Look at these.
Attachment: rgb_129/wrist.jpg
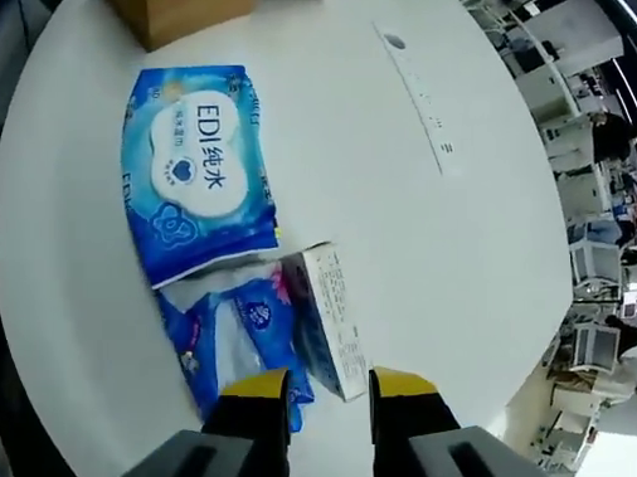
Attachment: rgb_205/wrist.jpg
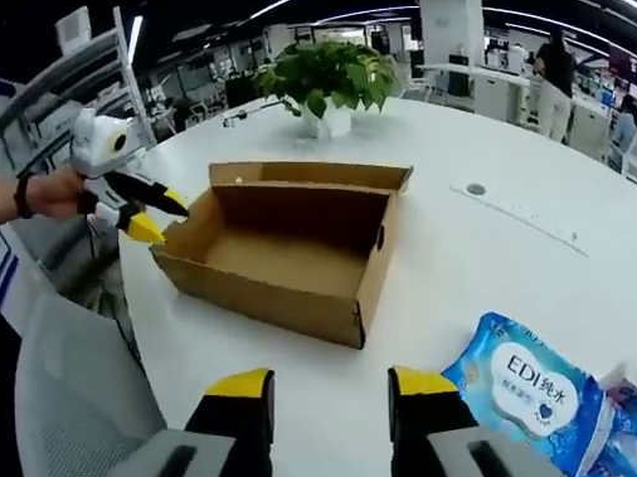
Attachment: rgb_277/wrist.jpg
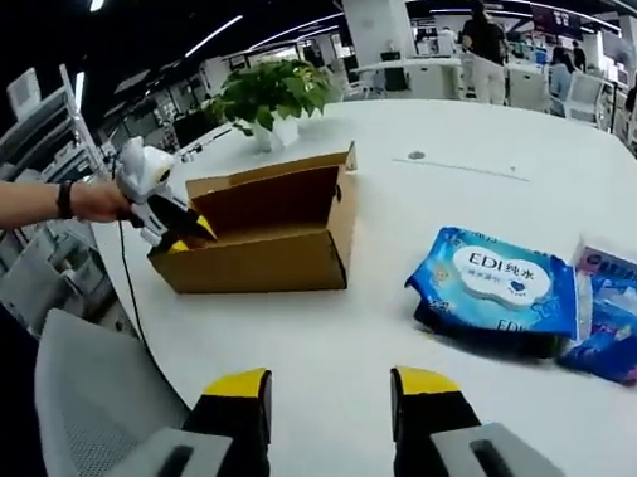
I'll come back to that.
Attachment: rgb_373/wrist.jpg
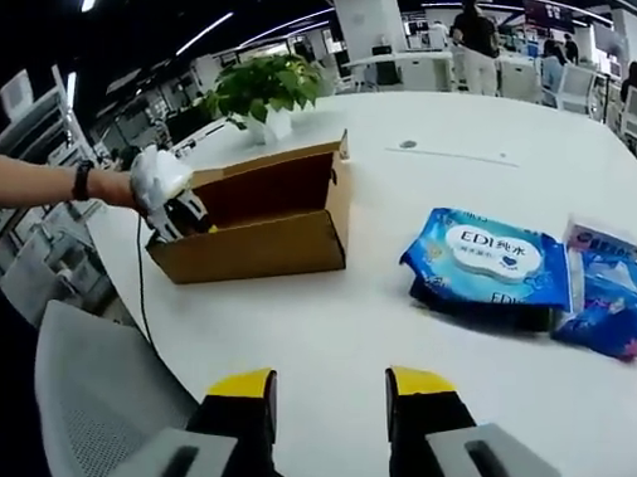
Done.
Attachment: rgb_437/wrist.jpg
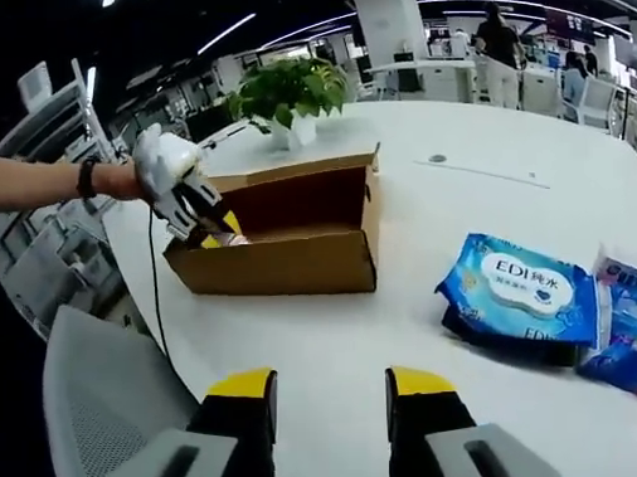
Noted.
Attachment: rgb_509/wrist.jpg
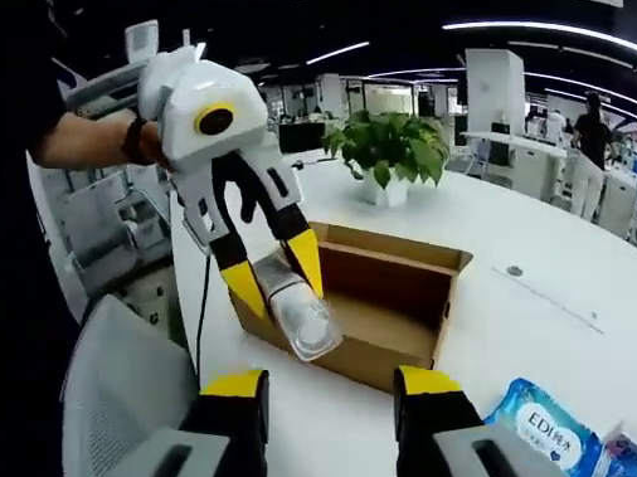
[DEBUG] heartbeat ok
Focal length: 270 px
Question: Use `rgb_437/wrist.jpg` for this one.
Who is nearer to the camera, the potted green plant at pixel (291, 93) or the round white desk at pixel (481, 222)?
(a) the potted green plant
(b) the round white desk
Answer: (b)

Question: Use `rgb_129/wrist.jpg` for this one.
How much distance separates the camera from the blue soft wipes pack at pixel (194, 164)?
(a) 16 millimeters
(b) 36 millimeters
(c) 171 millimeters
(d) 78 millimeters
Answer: (c)

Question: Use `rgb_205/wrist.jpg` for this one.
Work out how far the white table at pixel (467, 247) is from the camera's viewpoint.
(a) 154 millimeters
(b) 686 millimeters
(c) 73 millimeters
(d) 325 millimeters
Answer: (d)

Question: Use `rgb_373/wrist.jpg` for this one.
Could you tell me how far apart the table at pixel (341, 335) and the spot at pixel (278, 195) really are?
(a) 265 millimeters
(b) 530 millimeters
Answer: (a)

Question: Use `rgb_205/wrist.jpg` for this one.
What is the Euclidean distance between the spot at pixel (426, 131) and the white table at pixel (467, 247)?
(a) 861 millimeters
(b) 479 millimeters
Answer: (b)

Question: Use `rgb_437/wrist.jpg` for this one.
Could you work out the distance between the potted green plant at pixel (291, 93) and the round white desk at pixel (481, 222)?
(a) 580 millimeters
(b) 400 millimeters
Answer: (a)

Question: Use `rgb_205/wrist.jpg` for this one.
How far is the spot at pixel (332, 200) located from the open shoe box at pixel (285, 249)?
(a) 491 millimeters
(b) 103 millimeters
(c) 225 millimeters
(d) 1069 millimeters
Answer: (b)

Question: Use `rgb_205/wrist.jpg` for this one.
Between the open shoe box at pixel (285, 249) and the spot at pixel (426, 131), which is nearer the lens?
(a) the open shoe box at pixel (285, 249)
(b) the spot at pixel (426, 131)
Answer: (a)

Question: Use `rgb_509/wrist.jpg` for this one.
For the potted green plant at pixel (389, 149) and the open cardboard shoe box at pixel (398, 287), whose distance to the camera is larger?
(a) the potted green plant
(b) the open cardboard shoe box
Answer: (a)

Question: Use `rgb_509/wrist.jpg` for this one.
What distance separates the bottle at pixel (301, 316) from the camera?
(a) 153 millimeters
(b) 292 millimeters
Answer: (a)

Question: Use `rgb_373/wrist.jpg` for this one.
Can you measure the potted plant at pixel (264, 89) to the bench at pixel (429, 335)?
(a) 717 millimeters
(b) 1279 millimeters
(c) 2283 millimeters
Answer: (a)

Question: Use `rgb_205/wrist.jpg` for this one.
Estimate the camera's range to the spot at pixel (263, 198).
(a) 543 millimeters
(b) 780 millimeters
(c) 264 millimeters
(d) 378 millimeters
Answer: (d)

